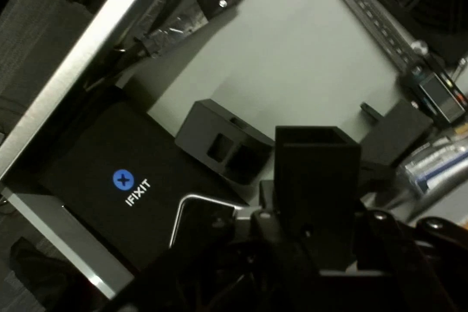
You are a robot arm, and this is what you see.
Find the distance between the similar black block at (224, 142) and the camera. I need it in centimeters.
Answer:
Close to 28.3 centimeters.
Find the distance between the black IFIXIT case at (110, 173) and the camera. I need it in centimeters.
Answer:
Close to 31.3 centimeters.
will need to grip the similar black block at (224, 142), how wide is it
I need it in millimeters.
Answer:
About 57 millimeters across.
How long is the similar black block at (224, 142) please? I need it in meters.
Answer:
Estimated 0.083 meters.
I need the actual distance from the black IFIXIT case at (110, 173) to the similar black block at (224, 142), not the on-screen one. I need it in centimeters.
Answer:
Straight line: 12.1 centimeters.
